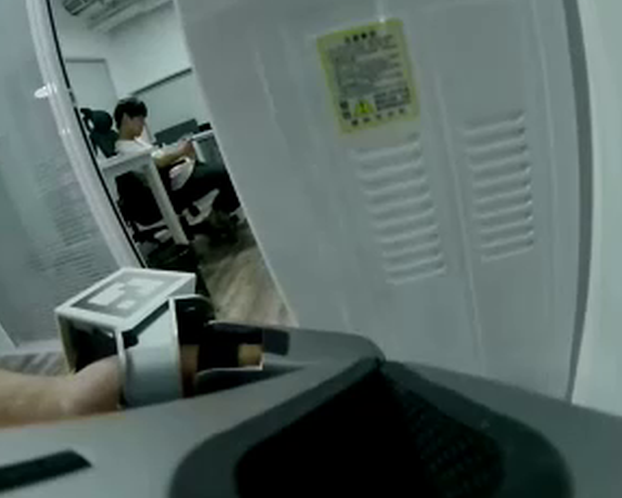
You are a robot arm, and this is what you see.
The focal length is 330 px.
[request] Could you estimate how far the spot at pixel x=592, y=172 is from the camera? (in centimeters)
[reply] 19 cm, roughly.
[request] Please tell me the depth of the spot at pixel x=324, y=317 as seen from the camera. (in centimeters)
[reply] Roughly 29 cm.
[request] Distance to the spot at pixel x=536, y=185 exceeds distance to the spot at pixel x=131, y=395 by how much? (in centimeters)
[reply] 6 cm, approximately.
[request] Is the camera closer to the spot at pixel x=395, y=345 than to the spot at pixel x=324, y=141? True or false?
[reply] False
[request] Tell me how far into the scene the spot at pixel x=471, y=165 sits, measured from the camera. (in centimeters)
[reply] 21 cm or so.
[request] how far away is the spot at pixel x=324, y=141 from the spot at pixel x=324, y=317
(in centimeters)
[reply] It's about 15 cm.
